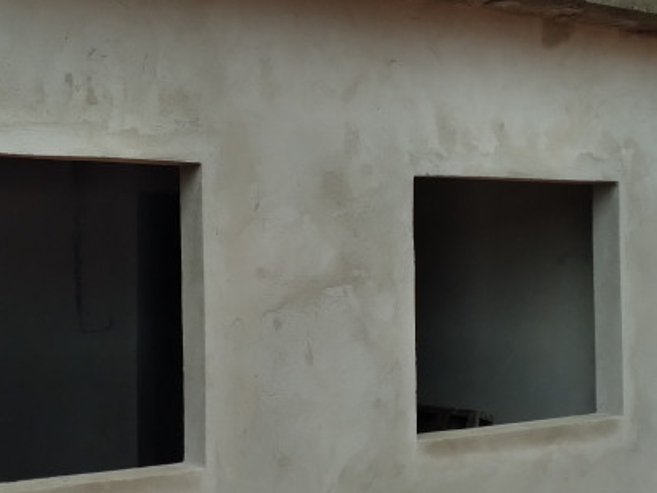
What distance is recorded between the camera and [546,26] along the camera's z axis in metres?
5.25

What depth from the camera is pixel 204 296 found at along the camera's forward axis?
4190 mm

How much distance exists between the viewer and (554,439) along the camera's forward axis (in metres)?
5.23

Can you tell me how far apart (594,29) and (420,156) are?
3.69ft

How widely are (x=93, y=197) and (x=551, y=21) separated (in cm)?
270

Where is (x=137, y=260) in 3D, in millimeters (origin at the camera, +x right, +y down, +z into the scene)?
(-1052, 74, 6931)

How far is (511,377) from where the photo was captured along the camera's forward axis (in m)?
6.59

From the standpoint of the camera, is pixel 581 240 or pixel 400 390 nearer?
pixel 400 390

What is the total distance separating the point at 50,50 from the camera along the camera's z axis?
12.7 ft

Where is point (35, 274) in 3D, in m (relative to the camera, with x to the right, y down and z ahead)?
(-1.54, 0.15, 6.59)

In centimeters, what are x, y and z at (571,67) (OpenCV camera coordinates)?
(101, -74, 535)

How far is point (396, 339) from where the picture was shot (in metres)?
4.73

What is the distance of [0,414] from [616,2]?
362cm

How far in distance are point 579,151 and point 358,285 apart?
4.34ft

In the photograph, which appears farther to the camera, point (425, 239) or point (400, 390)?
point (425, 239)

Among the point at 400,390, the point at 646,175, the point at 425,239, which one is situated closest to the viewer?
the point at 400,390

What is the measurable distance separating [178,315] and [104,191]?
0.80 metres

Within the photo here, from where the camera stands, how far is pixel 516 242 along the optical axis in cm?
661

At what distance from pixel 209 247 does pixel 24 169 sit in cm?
264

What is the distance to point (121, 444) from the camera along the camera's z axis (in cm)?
683

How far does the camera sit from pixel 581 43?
5381 millimetres

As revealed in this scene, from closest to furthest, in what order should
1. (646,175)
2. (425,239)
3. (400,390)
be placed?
(400,390) < (646,175) < (425,239)
